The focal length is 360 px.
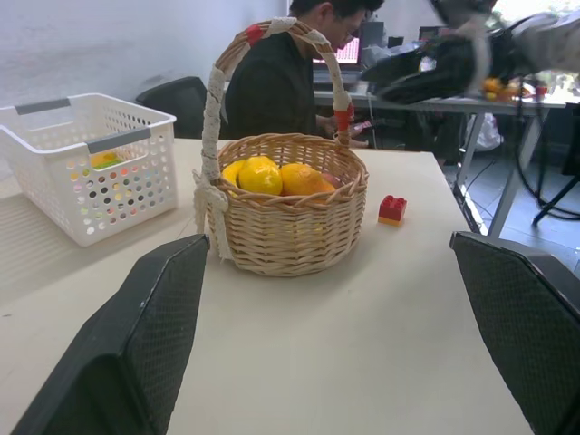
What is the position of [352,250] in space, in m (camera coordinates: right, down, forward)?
(0.079, 0.040, 0.455)

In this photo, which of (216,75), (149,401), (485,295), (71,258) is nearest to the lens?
(149,401)

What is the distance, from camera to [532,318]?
6.9cm

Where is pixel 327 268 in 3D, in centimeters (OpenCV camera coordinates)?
(4.4, 5.9, 42.1)

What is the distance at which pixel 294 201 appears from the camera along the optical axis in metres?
0.346

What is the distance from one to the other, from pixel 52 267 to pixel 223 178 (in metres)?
0.259

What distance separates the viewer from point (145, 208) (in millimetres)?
514

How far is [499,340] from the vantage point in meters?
0.080

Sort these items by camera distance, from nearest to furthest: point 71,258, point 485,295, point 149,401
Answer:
point 149,401, point 485,295, point 71,258

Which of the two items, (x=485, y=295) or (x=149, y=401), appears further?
(x=485, y=295)

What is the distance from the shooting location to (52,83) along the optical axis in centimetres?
78.7

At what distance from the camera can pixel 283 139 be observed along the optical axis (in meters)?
0.520

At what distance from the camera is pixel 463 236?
97 millimetres

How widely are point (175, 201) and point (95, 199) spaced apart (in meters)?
0.117

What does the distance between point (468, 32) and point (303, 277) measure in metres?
0.312

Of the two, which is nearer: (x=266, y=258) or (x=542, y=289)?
(x=542, y=289)

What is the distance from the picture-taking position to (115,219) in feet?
1.601

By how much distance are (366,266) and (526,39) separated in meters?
0.295

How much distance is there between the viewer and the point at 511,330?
0.076 metres

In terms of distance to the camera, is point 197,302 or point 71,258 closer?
point 197,302

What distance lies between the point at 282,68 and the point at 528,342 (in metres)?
0.926

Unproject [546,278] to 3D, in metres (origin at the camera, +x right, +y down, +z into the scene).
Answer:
(0.049, 0.011, 0.067)

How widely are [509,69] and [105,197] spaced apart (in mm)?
506
